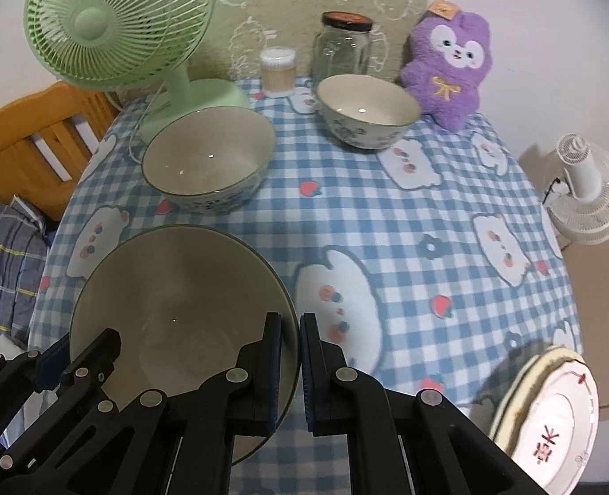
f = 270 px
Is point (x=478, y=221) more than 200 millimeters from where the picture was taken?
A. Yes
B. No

A. Yes

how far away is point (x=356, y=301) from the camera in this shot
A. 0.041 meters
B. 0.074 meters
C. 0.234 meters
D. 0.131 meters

C. 0.234 meters

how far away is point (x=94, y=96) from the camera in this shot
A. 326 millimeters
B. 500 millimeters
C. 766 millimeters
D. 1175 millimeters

A. 326 millimeters

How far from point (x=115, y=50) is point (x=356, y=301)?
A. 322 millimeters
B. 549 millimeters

A. 322 millimeters

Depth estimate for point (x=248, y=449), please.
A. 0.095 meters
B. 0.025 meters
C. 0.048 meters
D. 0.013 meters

A. 0.095 meters

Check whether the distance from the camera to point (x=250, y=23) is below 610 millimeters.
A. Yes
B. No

A. Yes

